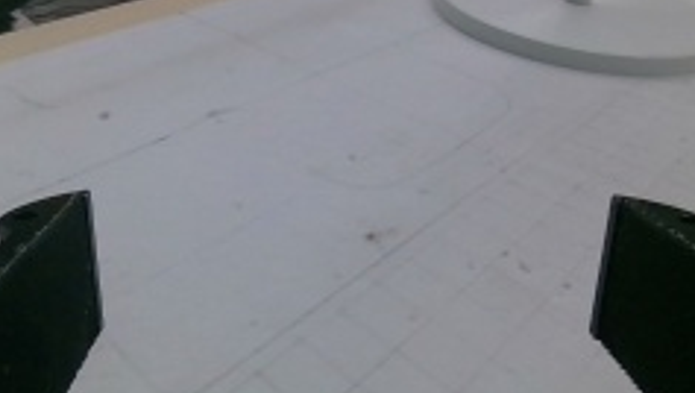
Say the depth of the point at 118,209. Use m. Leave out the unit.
0.258

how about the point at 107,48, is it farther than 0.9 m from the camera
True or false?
False.

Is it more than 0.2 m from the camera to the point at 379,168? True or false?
True.

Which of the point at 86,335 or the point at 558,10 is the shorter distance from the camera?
point at 86,335

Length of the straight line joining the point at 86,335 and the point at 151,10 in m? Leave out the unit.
0.395

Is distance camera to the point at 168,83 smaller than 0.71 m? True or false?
True.

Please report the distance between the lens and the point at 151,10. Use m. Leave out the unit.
0.442

